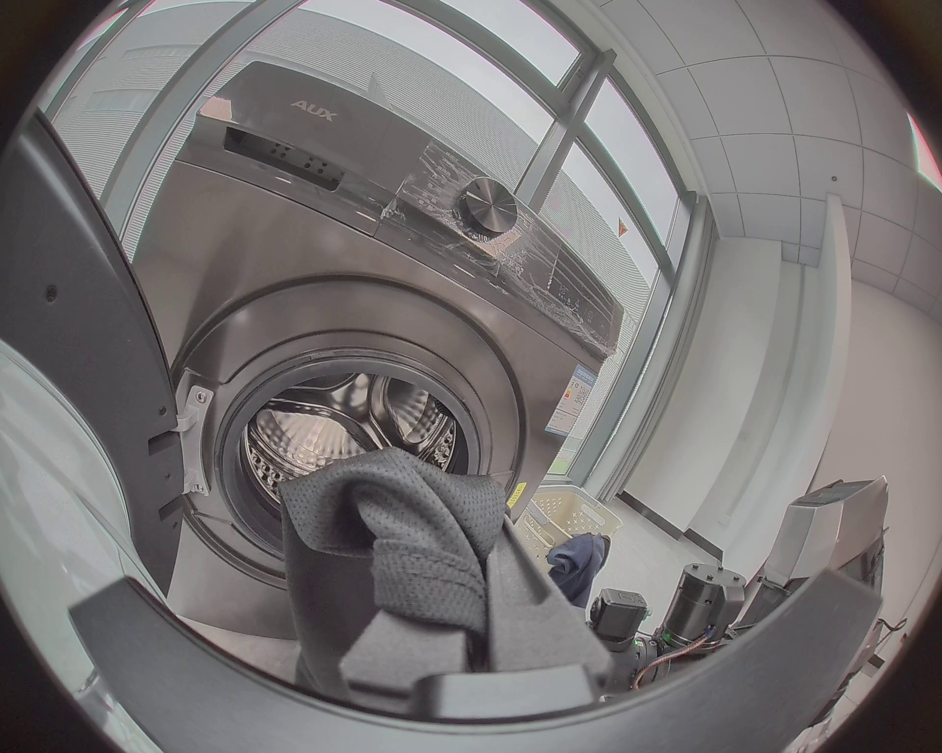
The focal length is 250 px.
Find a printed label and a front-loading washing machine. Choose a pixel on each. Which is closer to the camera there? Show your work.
Printed label: at (574, 398), depth ~ 38.3 cm
Front-loading washing machine: at (348, 291), depth ~ 21.0 cm
Depths: 21.0 < 38.3
Answer: front-loading washing machine
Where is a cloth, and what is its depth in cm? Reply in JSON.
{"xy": [577, 561], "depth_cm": 49.6}
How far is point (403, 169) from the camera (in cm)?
18.1
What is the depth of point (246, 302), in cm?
17.0
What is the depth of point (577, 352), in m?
0.352
